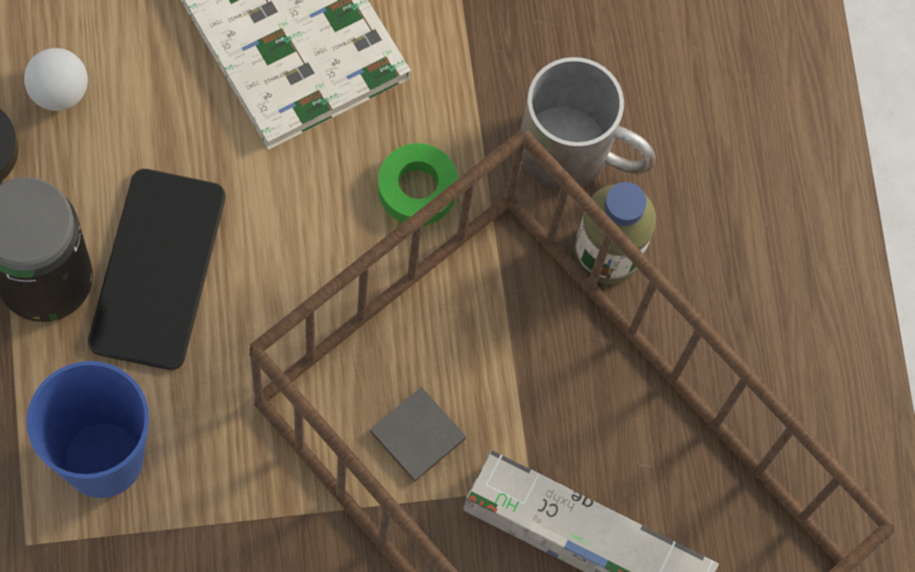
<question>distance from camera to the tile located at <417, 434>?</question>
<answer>roughly 1.67 m</answer>
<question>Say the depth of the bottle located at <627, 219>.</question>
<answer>roughly 1.62 m</answer>
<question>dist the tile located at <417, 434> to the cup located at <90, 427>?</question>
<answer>roughly 0.25 m</answer>
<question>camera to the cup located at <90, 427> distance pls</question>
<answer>roughly 1.66 m</answer>
